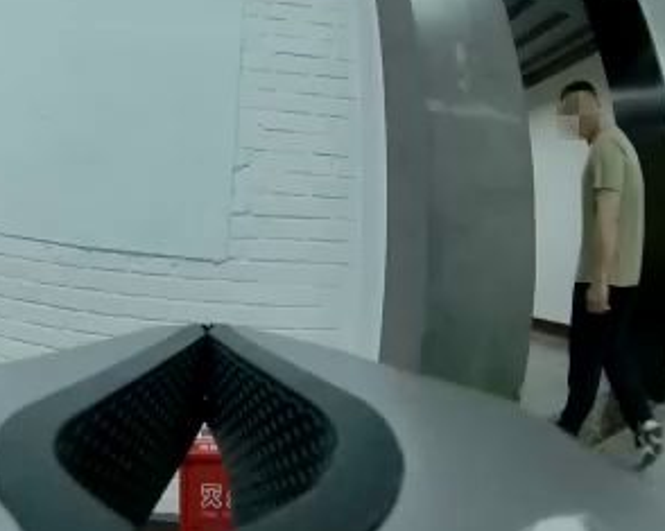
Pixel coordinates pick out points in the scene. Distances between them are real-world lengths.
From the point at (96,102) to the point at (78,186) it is 25.8 centimetres.
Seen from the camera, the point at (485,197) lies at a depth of 91.8 centimetres.
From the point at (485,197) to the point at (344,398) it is 94.3 centimetres.
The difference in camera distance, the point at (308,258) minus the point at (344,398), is 92.0 centimetres.
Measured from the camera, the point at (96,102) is 72.8 centimetres away.
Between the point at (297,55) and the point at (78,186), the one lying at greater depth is the point at (297,55).
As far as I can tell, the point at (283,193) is 95.8 centimetres from the camera.
